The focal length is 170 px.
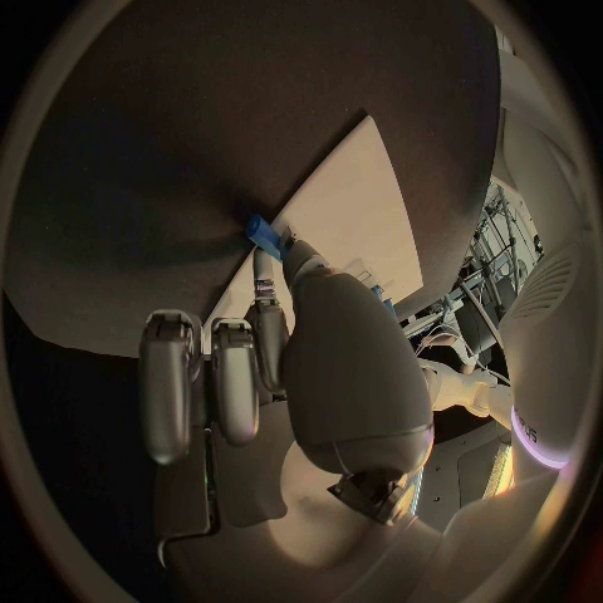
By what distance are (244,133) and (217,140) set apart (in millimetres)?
15

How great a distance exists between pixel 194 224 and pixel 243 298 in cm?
9.2

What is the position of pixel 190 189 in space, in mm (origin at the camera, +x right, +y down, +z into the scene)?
(-68, -57, 88)

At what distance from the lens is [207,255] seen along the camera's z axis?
5.30 inches

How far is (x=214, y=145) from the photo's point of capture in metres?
0.073

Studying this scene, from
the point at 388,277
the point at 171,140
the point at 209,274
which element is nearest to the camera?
the point at 171,140

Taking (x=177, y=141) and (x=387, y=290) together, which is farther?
(x=387, y=290)

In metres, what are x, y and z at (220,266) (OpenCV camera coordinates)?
(-0.071, -0.025, 0.149)

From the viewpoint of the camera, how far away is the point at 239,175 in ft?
0.300

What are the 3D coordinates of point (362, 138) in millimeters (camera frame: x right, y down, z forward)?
(42, -83, 85)

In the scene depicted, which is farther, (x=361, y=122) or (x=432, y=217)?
(x=432, y=217)

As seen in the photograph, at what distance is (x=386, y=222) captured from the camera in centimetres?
14.9

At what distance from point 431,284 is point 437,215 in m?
0.288

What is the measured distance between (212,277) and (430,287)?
0.512 m

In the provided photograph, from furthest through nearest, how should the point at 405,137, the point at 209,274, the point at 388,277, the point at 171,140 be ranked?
the point at 388,277, the point at 209,274, the point at 405,137, the point at 171,140

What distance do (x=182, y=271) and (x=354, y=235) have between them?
0.552ft

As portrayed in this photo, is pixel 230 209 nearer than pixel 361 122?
No

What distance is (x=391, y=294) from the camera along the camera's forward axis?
0.309 metres

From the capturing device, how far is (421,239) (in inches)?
7.41

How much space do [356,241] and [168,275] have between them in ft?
0.622

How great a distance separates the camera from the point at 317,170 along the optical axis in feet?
0.324

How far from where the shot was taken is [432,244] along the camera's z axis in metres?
0.207

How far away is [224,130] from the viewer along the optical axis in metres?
0.069
